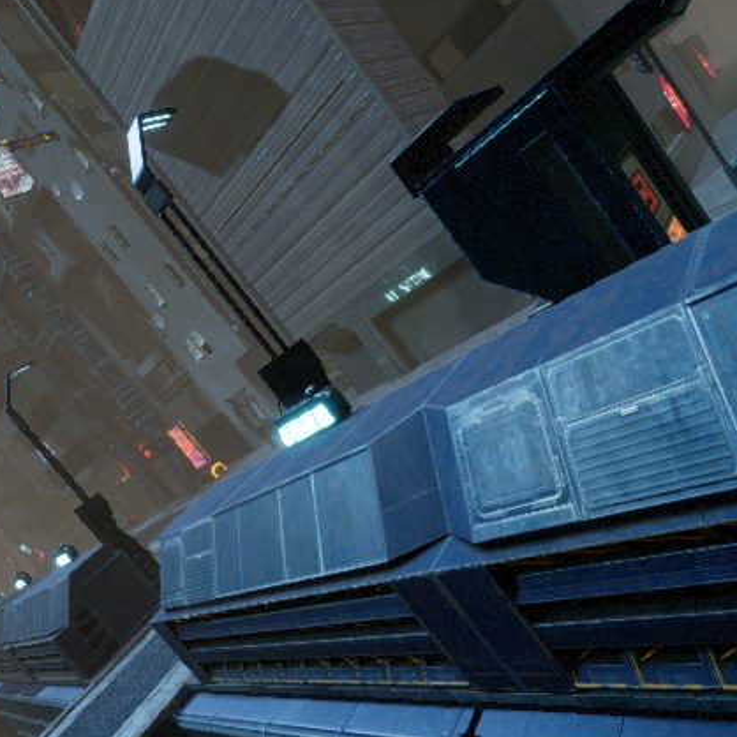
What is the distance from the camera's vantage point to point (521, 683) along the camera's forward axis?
166 inches

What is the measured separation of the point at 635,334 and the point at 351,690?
4.74 metres

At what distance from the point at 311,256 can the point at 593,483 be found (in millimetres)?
15960

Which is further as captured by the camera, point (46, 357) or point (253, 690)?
point (46, 357)

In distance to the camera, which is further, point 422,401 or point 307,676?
point 307,676

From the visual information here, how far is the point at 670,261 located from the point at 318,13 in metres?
13.3

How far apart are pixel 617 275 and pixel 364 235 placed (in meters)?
13.2

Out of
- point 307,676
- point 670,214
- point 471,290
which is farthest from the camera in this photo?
point 471,290

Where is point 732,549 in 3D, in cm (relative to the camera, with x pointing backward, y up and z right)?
(-269, -88, 179)

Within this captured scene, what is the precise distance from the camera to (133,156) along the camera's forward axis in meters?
8.01

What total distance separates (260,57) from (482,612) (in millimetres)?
15741

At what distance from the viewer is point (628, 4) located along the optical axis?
12.2 feet

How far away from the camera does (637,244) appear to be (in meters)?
4.31

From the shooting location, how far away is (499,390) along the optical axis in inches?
146

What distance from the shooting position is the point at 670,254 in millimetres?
3510

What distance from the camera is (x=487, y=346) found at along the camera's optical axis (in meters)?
4.87

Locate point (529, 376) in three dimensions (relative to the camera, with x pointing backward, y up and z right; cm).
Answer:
(-351, -4, 103)

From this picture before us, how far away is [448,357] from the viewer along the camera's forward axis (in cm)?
1644

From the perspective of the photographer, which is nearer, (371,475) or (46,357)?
(371,475)

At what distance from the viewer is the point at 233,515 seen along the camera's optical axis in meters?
6.74

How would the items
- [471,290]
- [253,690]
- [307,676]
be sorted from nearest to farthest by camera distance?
[307,676] < [253,690] < [471,290]

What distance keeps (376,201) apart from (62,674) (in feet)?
45.5

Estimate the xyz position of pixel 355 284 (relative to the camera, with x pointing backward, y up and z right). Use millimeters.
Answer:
(-17762, 2695, -351)
